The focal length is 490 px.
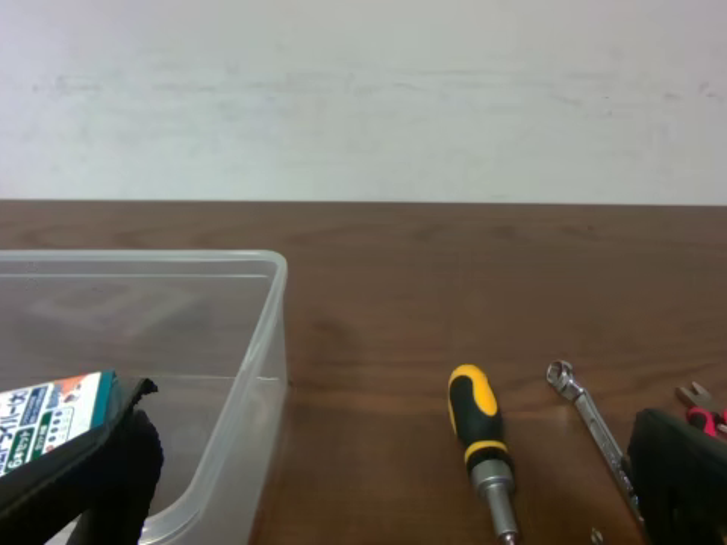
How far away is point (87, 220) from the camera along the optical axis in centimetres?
59.2

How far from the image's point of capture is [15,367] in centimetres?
35.7

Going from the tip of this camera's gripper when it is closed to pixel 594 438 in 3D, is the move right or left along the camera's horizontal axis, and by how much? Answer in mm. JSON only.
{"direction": "right", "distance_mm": 137}

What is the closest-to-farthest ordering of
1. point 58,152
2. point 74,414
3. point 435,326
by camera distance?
point 74,414 < point 435,326 < point 58,152

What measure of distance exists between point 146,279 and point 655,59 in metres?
0.536

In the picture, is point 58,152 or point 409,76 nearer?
point 409,76

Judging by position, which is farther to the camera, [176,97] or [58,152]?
[58,152]

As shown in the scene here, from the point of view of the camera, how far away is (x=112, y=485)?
8.4 centimetres

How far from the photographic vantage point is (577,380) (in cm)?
33.9

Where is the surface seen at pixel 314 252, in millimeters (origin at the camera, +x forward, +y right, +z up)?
(509, -50, 21)

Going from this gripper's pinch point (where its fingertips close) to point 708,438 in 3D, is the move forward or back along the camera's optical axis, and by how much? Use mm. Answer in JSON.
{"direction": "back", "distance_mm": 18}

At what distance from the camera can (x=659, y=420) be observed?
8.5 cm

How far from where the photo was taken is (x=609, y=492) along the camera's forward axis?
0.264 m

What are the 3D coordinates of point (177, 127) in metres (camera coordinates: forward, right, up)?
(0.598, -0.221, 0.173)

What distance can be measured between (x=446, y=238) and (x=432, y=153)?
118mm

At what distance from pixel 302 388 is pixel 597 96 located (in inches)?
17.61

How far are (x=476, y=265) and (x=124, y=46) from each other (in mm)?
456

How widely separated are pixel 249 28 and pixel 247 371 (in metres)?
0.447

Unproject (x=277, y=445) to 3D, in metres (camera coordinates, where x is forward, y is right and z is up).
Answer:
(0.303, -0.052, -0.106)

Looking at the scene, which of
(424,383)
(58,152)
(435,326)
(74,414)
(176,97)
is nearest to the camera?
(74,414)

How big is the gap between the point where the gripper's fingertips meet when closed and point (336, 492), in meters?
0.201

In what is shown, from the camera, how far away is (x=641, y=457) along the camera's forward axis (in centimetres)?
8.8

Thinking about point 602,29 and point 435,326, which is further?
point 602,29

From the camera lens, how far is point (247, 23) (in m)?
0.529

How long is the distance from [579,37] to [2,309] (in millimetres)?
558

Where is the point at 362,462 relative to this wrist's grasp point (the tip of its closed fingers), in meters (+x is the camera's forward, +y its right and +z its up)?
(0.195, -0.005, -0.077)

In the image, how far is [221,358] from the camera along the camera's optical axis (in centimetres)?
33.7
